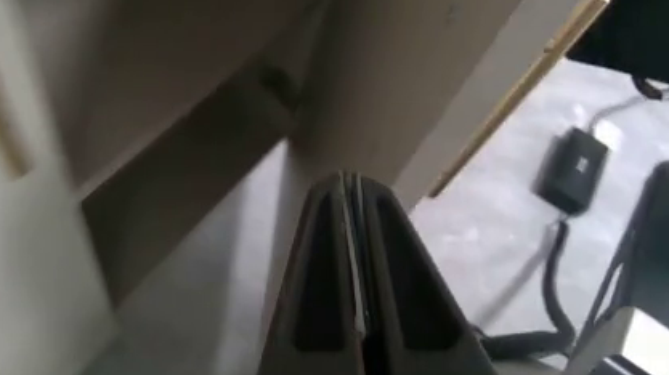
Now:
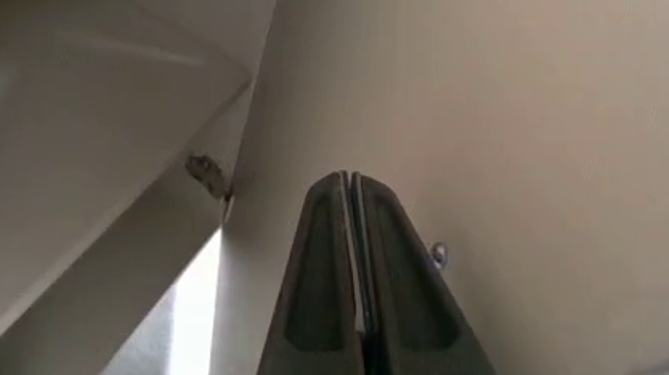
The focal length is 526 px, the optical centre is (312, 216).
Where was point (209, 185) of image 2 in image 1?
[279, 96]
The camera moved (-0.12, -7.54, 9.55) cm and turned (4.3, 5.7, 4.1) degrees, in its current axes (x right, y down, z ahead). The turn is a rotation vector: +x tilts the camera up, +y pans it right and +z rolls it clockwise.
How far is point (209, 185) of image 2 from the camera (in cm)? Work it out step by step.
In image 1: (279, 96)
Lens distortion: small
Without the rotation = (279, 96) rotated by (-4.3, -5.7, -4.1) degrees = (220, 140)
Disparity in y = 140 - 185 = -45 px
Pixels from centre = 140 - 216 = -76 px
Depth = (focal length * move down - pixels from centre * move ahead) / disparity = (526 * (-7.54) - (-76) * 9.55) / (-45) = (-3966.04 - (-725.8)) / (-45) = -3240.24 / (-45) = 72.0 cm
